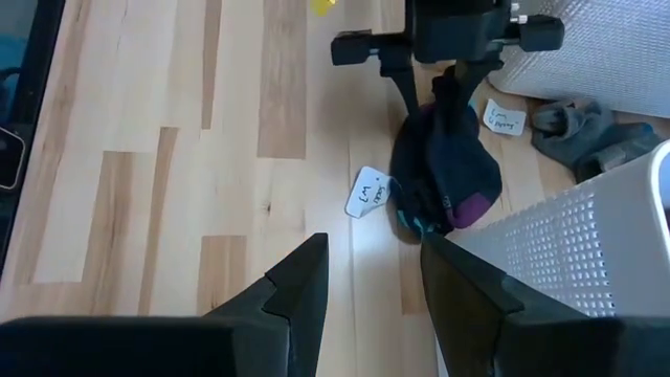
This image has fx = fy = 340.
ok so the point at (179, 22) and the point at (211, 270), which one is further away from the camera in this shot The point at (179, 22)
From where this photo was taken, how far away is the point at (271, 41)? 14.0 in
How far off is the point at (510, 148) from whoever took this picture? 15.0 in
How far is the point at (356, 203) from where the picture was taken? 12.8 in
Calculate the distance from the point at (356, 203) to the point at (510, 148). 7.7 in
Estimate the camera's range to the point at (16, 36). 12.0 in
